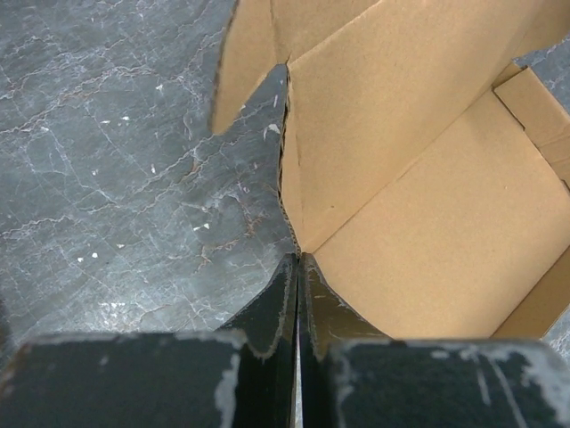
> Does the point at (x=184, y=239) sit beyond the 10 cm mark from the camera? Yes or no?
Yes
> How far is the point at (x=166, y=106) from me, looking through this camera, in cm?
22.5
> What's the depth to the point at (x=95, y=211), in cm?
21.3
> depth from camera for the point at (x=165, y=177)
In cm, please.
22.2
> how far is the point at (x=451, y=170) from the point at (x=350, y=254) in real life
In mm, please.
96
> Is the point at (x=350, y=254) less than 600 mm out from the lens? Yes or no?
Yes
